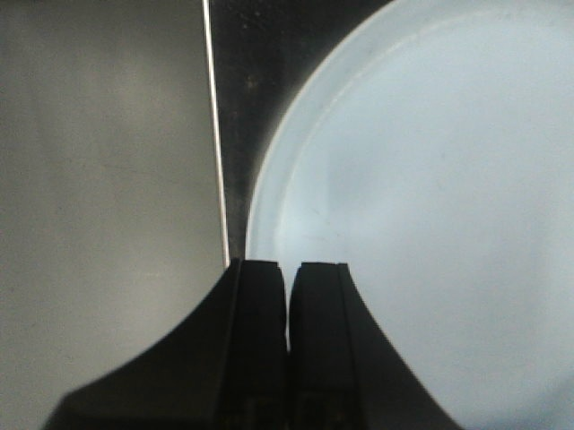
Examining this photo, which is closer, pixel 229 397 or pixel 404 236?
pixel 229 397

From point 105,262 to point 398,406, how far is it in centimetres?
90.6

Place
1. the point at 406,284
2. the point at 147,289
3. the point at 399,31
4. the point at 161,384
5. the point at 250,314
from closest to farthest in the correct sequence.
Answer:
the point at 161,384 → the point at 250,314 → the point at 399,31 → the point at 406,284 → the point at 147,289

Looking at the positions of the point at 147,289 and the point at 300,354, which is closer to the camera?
the point at 300,354

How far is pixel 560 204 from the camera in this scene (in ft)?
0.575

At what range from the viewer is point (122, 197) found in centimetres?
87.4

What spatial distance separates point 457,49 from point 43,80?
2.802ft

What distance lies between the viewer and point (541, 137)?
6.66 inches

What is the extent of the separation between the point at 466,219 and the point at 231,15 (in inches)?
4.63

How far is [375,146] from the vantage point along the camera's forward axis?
166 millimetres

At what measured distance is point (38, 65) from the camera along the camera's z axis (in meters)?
0.826

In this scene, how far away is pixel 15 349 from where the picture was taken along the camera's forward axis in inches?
36.32

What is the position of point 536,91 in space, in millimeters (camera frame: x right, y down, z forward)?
(97, -39, 166)

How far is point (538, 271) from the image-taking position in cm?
18.1

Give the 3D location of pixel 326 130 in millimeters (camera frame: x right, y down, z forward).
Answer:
(19, -24, 163)

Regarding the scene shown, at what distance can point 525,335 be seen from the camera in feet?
0.609

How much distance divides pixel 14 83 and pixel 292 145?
33.83 inches

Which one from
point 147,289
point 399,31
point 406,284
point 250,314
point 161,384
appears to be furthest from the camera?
point 147,289

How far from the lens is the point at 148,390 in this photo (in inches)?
2.48

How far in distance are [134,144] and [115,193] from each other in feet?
0.342

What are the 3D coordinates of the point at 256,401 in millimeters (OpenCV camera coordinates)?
(-3, 33, 72)

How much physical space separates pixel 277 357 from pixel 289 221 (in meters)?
0.091
